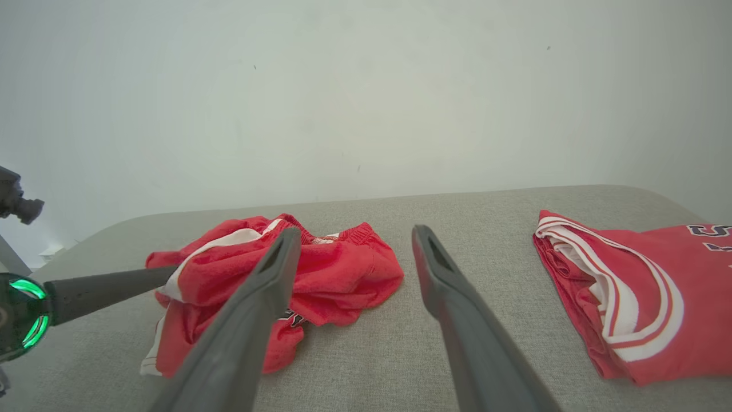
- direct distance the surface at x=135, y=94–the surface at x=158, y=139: 0.11 meters.
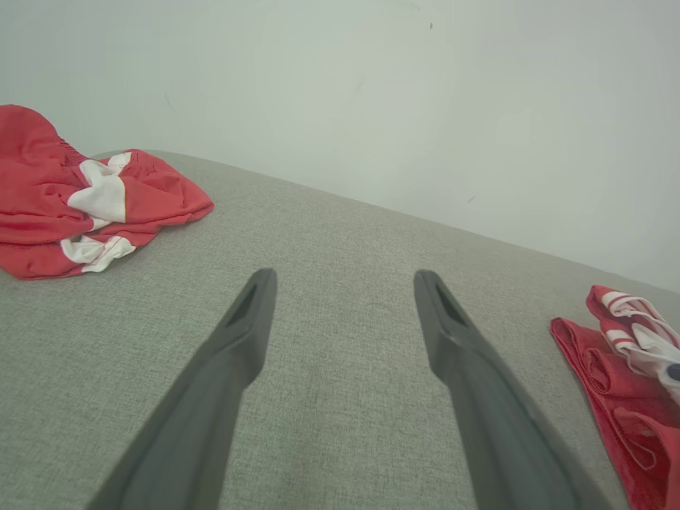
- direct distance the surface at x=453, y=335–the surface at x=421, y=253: 0.30 meters.
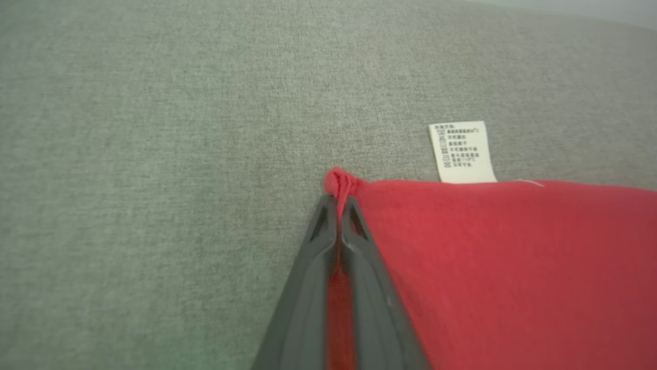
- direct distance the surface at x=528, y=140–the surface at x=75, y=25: 0.23 meters.
